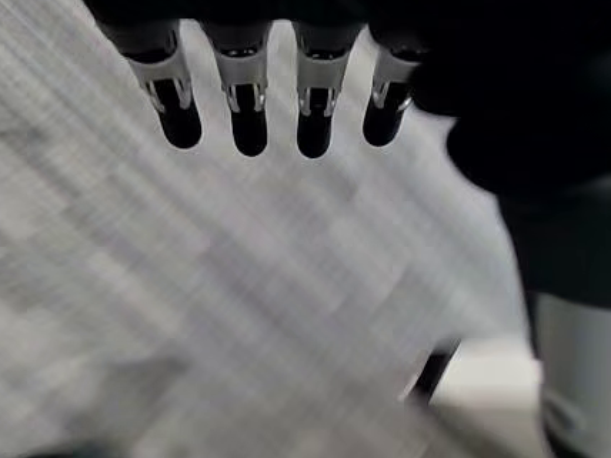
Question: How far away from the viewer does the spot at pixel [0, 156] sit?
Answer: 61.6 cm.

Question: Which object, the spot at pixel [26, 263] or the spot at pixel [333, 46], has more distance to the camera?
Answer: The spot at pixel [26, 263].

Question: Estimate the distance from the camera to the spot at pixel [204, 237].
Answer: 67.3 cm.

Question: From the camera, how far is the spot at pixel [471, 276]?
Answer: 81.7 cm.

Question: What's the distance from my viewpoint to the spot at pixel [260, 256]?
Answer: 69.1 cm.

